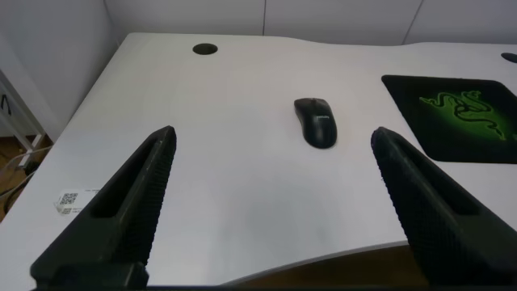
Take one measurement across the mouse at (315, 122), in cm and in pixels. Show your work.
Actual size ≈ 5.1 cm
Opposite edges: (302, 127), (333, 117)
Apparent size = √((333 - 302)² + (127 - 117)²) = 33 px
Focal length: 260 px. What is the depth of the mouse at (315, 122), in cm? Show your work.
Depth = focal length × actual size / apparent size = 260 × 5.1 / 33 = 40.2 cm
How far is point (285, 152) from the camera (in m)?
0.405
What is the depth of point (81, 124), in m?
0.424
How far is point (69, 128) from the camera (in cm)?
41.8
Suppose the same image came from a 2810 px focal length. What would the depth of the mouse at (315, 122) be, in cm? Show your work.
Depth = focal length × actual size / apparent size = 2810 × 5.1 / 33 = 434.3 cm
